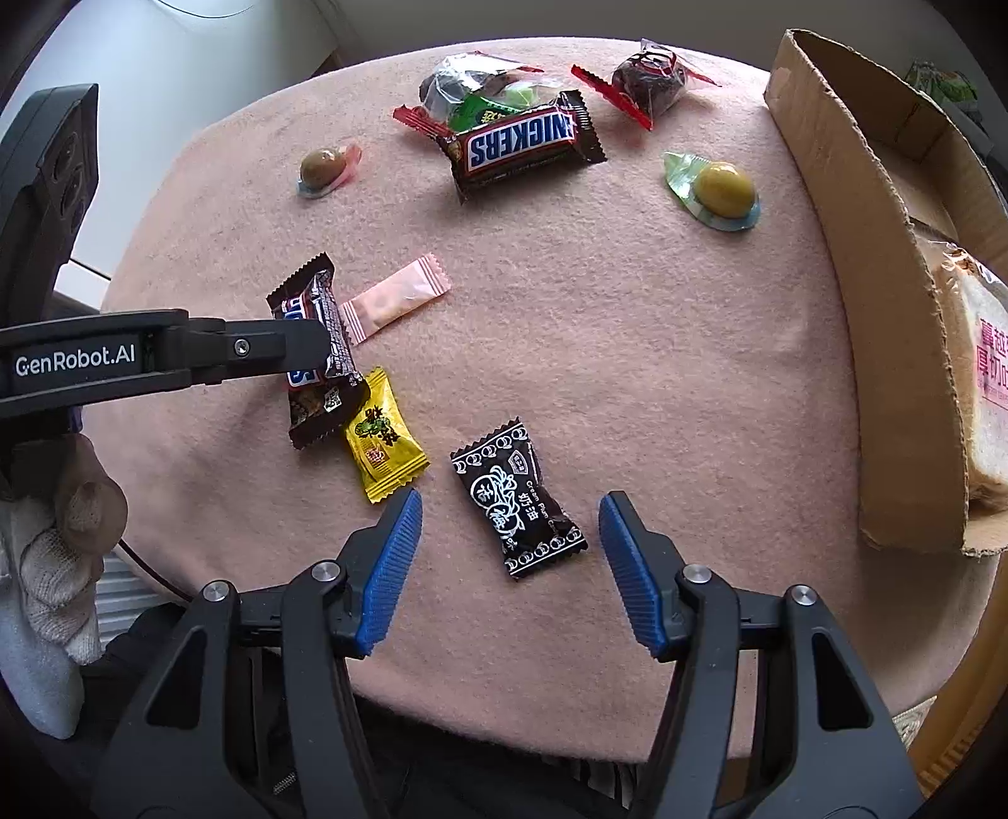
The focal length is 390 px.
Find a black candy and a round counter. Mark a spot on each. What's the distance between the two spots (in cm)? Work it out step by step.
Black candy: at (517, 497), depth ≈ 12.7 cm
Round counter: at (672, 389), depth ≈ 13.4 cm
Gap across the image ≈ 6.8 cm
Depth gap = 13.4 − 12.7 = 0.7 cm
Total distance = √(gap across the image² + depth gap²) = √(6.8² + 0.7²) = 6.8 cm
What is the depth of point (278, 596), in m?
0.066
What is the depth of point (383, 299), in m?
0.161
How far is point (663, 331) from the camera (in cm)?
13.9
